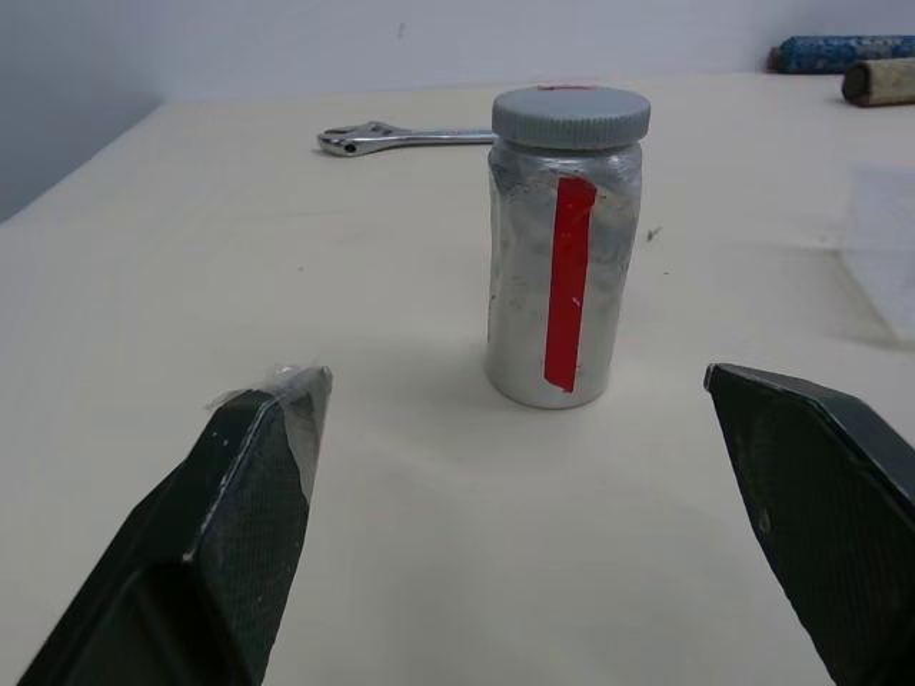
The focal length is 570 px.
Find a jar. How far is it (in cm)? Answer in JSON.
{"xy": [562, 272], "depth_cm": 18.3}
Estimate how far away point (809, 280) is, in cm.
27.2
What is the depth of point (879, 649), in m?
0.06
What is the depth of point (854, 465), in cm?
6.4
